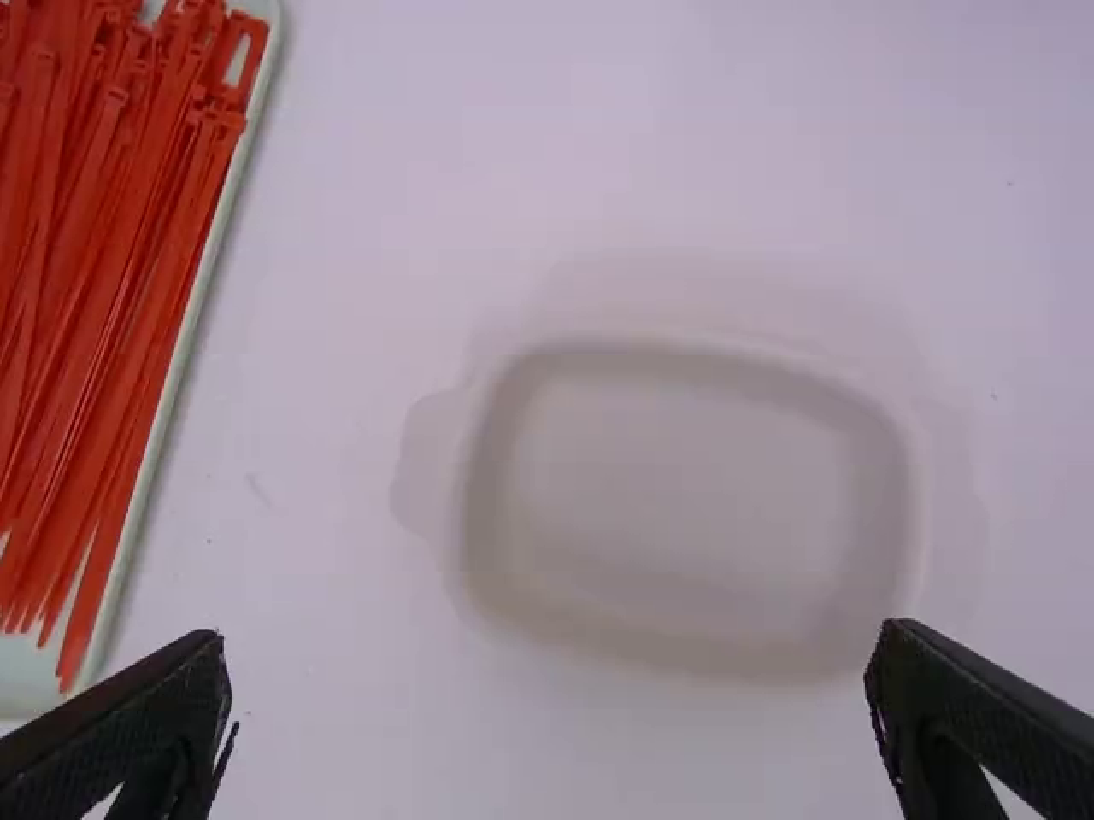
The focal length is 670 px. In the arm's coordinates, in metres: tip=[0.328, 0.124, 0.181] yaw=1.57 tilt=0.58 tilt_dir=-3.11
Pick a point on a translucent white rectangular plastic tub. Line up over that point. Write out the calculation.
Translucent white rectangular plastic tub: pixel (684, 496)
Where the gripper would land: (564, 553)
Error right in the image ≈ 0.055 m
Error up in the image ≈ 0.026 m
Image right, in the arm's axes = (cos(yaw), sin(yaw)) = (cos(1.57), sin(1.57)) = (0.001, 1.000)
Image up, in the arm's axes = (-sin(yaw), cos(yaw)) = (-1.000, 0.001)
Move = error right × image right + error up × image up = 0.055 × (0.001, 1.000) + 0.026 × (-1.000, 0.001) = (-0.026, 0.055) m
New position = tip + move = (0.328, 0.124) + (-0.026, 0.055) = (0.302, 0.179) m
Distance to move = √((-0.026)² + 0.055²) = 0.061 m
Lined up before the move (within 0.02 m)? 0.061 ≥ 0.02, so no
